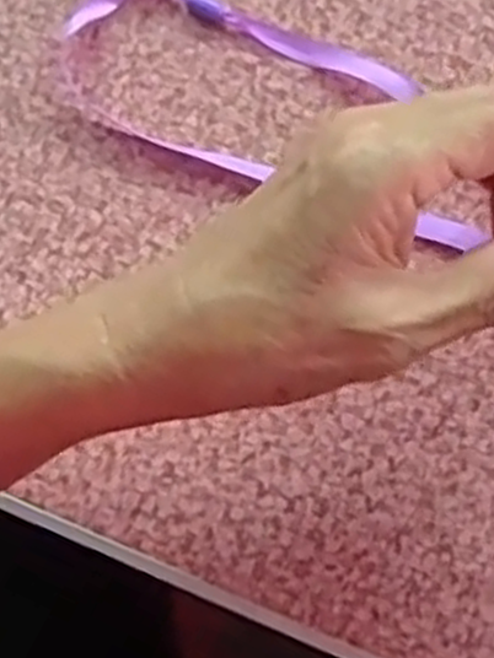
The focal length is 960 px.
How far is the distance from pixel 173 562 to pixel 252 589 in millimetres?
29

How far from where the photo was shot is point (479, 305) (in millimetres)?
252

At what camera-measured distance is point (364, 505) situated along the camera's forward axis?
35.1cm

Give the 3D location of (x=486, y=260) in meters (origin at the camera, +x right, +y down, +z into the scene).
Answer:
(0.064, -0.018, 0.254)

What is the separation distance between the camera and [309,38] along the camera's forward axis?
14.94 inches

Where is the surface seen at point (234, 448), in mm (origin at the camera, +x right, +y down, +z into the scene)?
(-4, 42, 360)

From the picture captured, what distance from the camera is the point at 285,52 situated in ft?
1.244

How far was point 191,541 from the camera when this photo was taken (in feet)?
1.173

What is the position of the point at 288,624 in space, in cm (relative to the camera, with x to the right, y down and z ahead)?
(1.5, 10.0, 34.8)

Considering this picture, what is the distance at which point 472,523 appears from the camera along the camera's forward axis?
13.63 inches

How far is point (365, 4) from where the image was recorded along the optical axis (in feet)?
1.240

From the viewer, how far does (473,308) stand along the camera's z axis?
9.95 inches

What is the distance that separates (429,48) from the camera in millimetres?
372

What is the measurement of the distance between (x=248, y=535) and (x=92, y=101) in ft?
0.584
